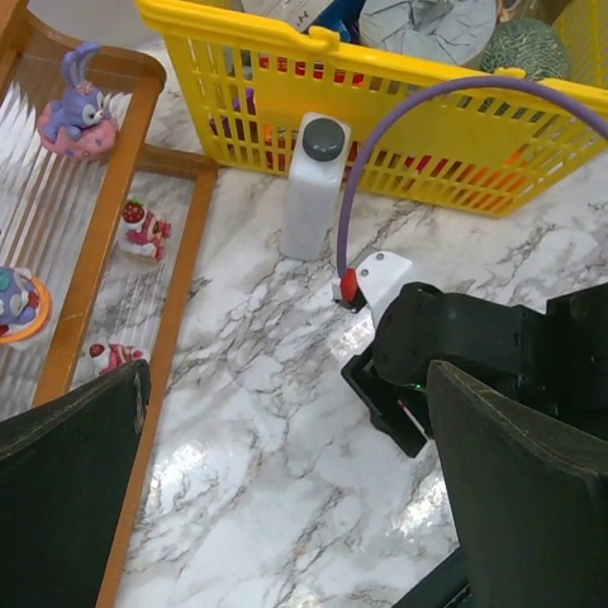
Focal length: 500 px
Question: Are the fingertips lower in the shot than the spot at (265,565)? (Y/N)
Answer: N.

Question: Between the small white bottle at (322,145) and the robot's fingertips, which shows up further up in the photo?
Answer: In the photo, the small white bottle at (322,145) appears further up.

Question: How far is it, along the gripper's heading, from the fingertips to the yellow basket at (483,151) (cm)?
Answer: That'd be 34.8 centimeters.

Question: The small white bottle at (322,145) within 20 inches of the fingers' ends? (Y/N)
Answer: Y

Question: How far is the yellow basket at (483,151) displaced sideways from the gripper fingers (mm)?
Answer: 179 millimeters right, roughly.

